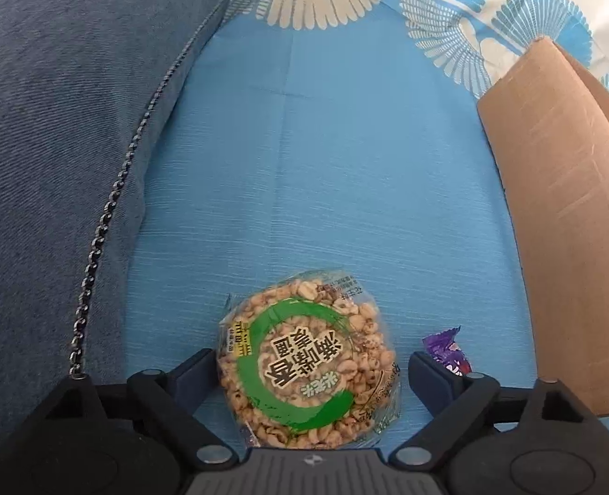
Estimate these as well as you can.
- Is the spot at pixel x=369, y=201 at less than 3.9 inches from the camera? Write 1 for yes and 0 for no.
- 0
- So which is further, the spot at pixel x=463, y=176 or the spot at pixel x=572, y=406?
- the spot at pixel x=463, y=176
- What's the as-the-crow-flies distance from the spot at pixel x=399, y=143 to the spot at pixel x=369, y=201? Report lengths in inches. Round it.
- roughly 3 inches
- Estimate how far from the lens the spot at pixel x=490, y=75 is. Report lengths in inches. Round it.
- roughly 15 inches
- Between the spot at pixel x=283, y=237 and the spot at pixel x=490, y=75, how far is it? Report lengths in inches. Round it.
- roughly 16 inches
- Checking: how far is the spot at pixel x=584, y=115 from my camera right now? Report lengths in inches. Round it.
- roughly 7 inches
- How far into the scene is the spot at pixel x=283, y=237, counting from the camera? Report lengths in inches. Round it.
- roughly 8 inches
